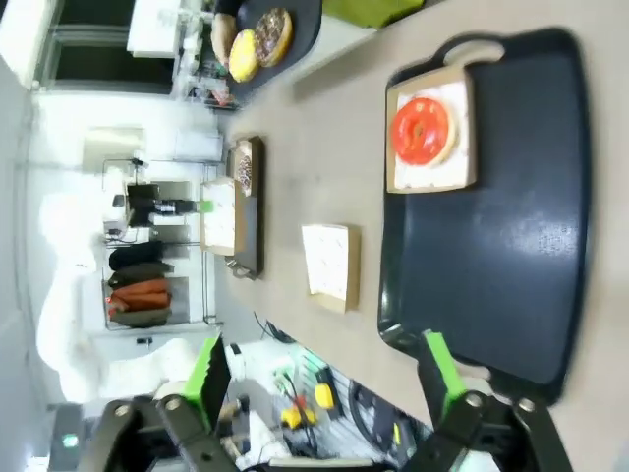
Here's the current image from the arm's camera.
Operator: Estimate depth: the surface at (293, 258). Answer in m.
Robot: It's about 0.78 m away.
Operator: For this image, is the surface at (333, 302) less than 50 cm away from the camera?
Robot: no
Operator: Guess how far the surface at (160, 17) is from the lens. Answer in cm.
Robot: About 241 cm from the camera.
